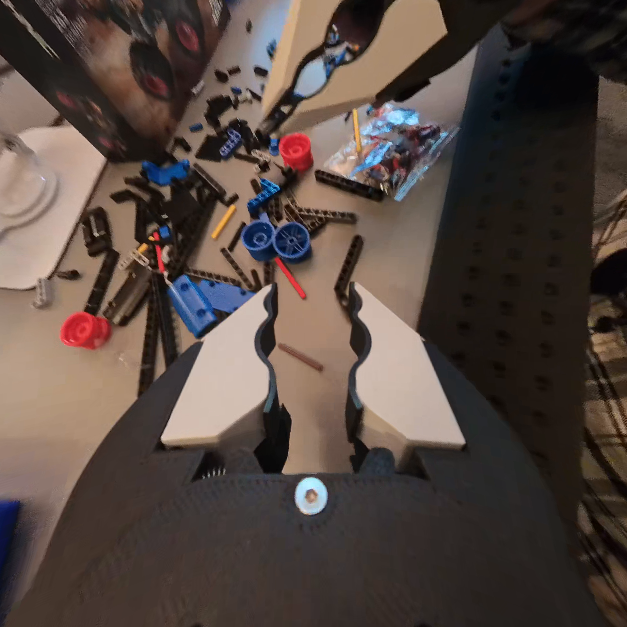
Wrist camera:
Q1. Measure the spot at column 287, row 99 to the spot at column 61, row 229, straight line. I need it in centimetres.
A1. 30.0 centimetres.

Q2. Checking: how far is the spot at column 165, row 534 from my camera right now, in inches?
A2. 1.7 inches.

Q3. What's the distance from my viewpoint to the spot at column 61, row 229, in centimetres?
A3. 29.0 centimetres.

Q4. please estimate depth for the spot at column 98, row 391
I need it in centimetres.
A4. 22.7 centimetres.

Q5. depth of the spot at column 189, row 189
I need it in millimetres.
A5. 280 millimetres.

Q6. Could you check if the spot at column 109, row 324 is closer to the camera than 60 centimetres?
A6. Yes.

